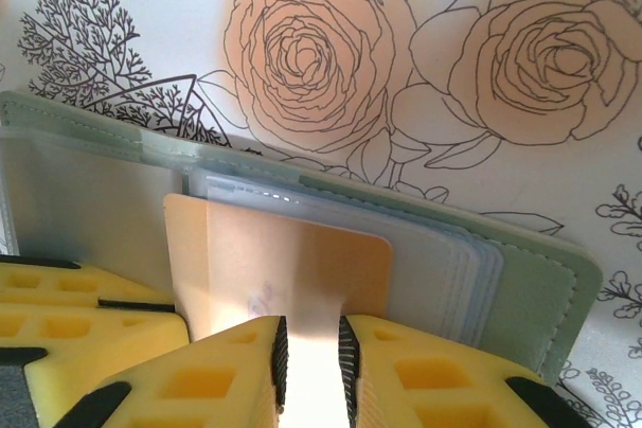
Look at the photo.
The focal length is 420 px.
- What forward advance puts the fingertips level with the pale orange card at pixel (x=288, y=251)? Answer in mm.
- 6 mm.
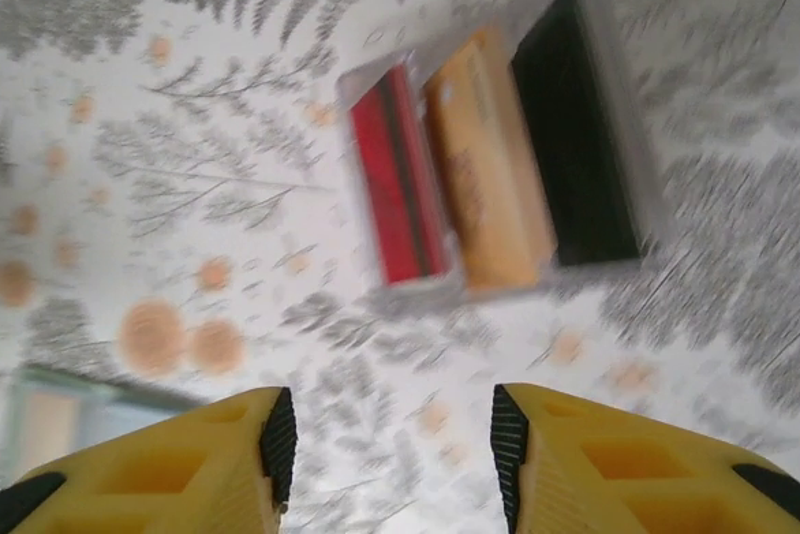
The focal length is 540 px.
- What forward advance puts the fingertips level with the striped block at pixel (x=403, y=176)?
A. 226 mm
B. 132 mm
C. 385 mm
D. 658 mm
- B.
